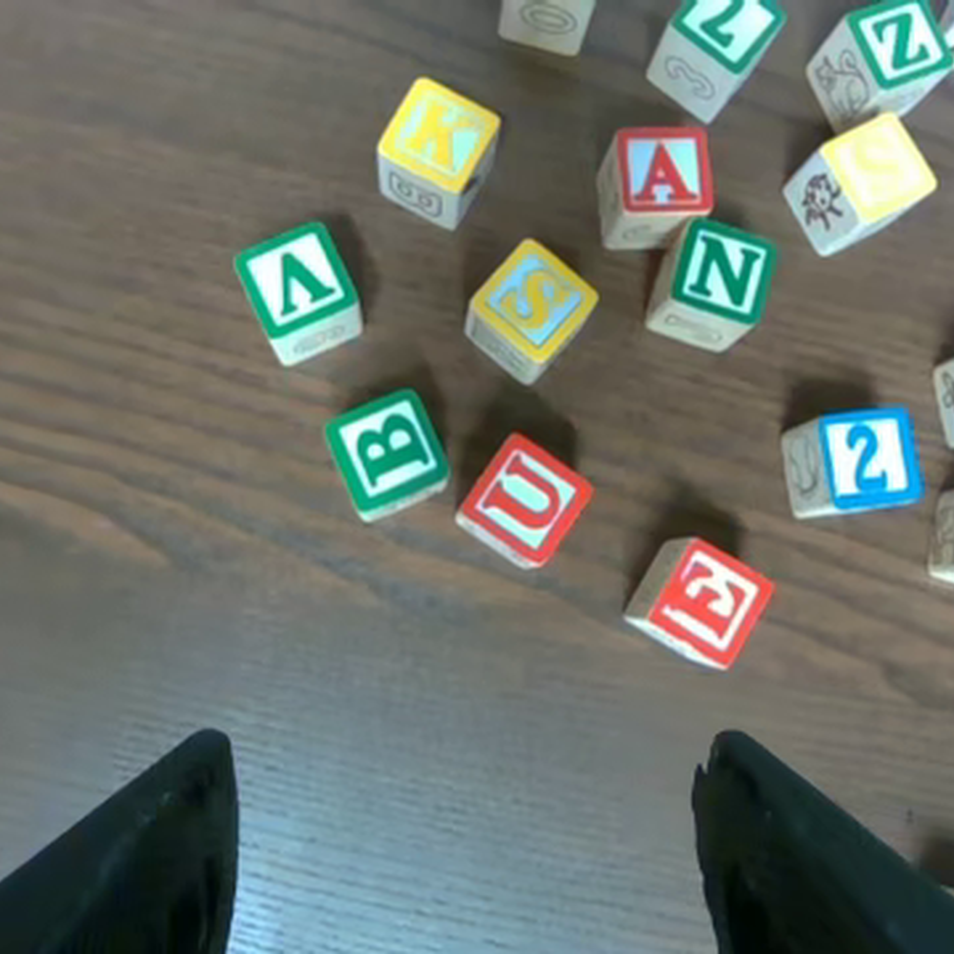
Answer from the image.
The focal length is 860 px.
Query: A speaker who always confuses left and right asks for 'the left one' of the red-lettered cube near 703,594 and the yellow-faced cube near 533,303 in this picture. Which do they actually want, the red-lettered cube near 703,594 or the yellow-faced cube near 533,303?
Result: the red-lettered cube
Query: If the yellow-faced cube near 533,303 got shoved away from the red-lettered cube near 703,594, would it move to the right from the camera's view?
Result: no
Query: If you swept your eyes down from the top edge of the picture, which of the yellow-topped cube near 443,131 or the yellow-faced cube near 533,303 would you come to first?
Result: the yellow-topped cube
